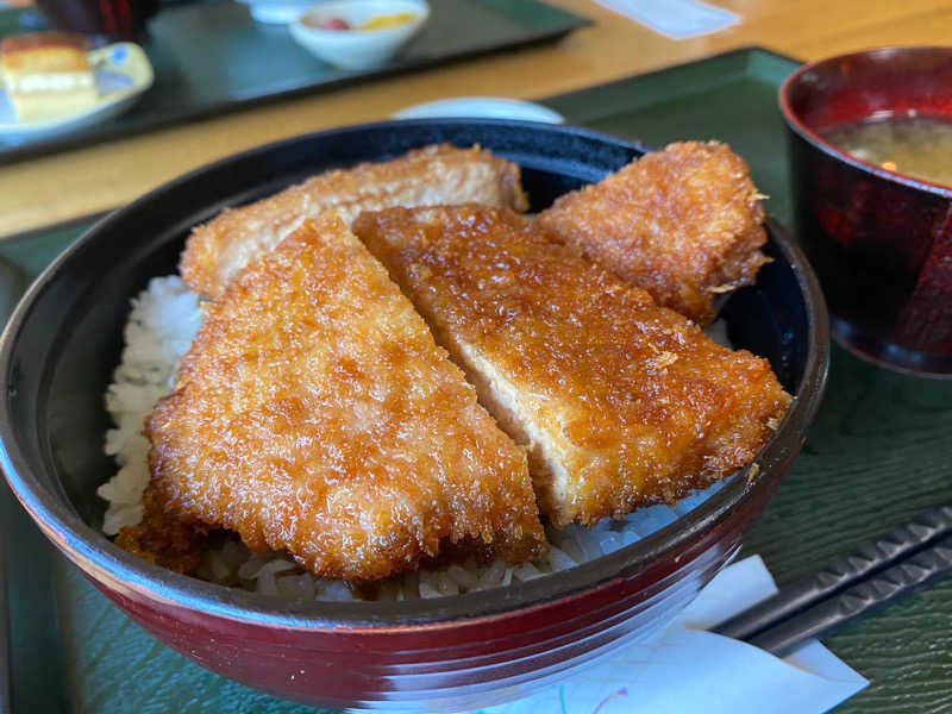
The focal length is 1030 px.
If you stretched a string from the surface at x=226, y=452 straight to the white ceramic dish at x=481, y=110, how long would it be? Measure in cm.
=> Approximately 21.0 cm.
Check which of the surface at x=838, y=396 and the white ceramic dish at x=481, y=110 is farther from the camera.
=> The white ceramic dish at x=481, y=110 is the more distant one.
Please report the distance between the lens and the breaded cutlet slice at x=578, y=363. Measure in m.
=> 0.179 m or so.
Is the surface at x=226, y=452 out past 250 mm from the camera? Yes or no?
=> no
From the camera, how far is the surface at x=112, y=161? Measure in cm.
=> About 35.7 cm.
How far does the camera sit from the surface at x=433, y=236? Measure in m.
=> It's 0.207 m away.
